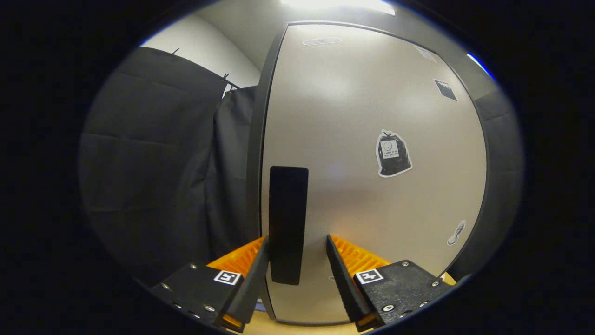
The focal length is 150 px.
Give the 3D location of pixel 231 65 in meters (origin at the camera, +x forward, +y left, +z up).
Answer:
(1.194, 0.785, 1.412)

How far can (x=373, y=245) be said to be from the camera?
0.430 feet

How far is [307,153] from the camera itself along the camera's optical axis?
0.482 ft

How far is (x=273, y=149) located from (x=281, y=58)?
0.157 meters

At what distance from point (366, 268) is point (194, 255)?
0.824m

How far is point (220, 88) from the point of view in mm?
976

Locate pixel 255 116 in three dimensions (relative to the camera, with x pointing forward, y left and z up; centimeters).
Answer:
(15.2, 4.7, 6.9)

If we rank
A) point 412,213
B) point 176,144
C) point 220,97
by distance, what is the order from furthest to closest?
1. point 220,97
2. point 176,144
3. point 412,213

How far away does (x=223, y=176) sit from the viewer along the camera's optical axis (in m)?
0.720

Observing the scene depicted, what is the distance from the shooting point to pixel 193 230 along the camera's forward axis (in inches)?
21.82

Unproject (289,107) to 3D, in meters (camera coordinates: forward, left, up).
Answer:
(0.150, 0.009, 0.079)

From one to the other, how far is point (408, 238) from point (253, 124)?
0.775 ft

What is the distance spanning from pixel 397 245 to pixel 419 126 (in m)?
0.162

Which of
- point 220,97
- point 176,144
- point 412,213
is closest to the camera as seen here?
point 412,213

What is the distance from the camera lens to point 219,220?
65.2 cm

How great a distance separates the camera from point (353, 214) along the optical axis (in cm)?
13.7

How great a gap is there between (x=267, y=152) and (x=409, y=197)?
166 mm

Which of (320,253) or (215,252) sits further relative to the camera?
(215,252)

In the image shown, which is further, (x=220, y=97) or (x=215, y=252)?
(x=220, y=97)

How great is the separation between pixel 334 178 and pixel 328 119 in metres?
0.069

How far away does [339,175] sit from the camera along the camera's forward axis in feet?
0.463

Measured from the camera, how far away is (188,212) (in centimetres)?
56.5

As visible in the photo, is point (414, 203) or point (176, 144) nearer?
point (414, 203)
